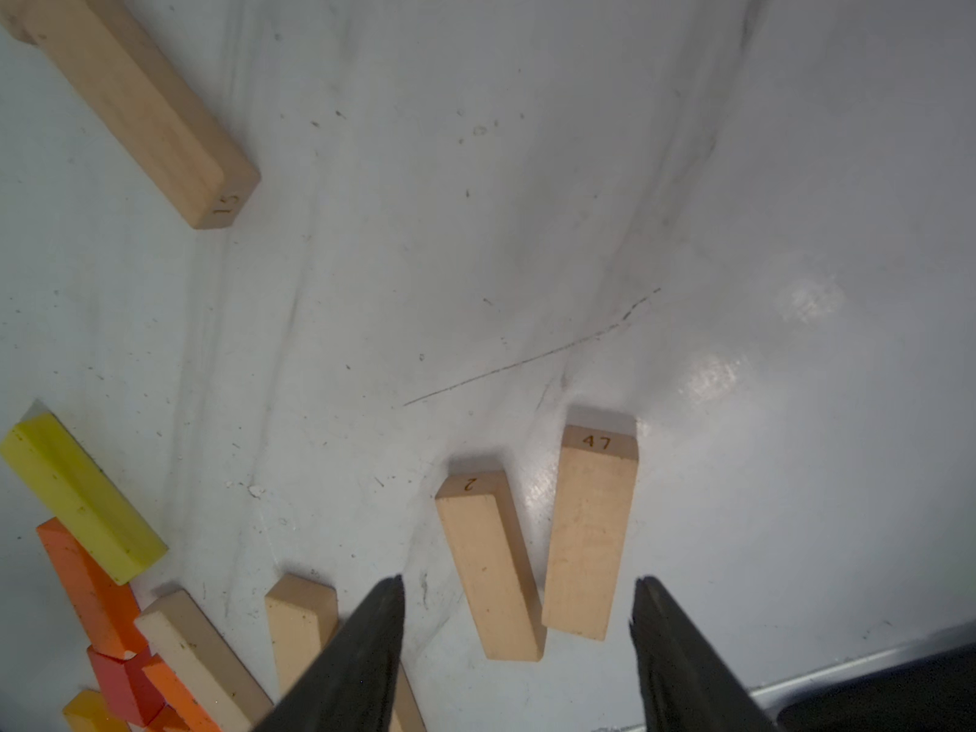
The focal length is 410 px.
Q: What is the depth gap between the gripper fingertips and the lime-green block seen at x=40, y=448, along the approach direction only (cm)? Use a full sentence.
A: To be level with the lime-green block seen at x=40, y=448, the gripper must still advance 9.7 cm.
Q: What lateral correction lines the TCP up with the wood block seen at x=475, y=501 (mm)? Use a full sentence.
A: The lateral offset of the wood block seen at x=475, y=501 from the gripper fingertips is 16 mm left.
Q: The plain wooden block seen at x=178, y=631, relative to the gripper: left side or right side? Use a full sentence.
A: The lateral correction needed for the plain wooden block seen at x=178, y=631 is to the left.
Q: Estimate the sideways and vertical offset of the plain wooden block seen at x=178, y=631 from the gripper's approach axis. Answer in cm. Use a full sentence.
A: It's 18.5 cm left and 13.2 cm down in the gripper's frame.
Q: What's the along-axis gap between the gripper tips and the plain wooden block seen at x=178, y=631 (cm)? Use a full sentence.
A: The axial distance from the jaws to the plain wooden block seen at x=178, y=631 is 7.4 cm.
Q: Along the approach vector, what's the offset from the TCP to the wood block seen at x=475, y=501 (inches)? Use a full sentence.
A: The along-axis distance from the fingertips to the wood block seen at x=475, y=501 works out to 1.9 in.
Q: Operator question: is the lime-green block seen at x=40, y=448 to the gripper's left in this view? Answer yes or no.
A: yes
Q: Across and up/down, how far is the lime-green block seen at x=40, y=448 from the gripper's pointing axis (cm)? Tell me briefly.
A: Shift 23.4 cm left and 3.5 cm down.
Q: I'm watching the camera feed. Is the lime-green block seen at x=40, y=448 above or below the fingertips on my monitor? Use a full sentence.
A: The lime-green block seen at x=40, y=448 appears above the fingertips in the image.
